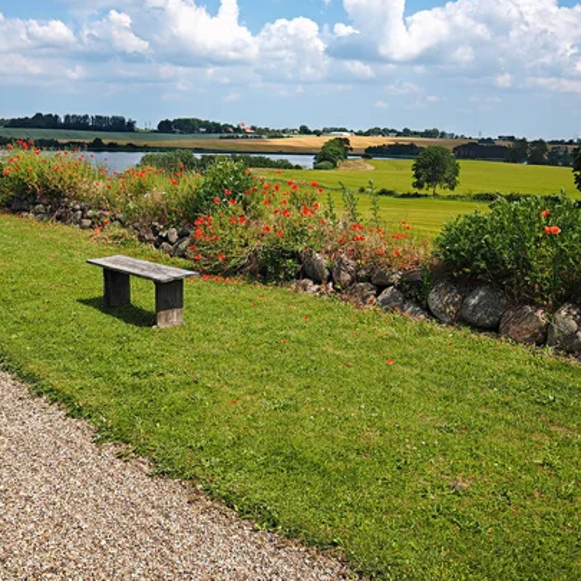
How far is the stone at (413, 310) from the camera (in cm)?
856.2
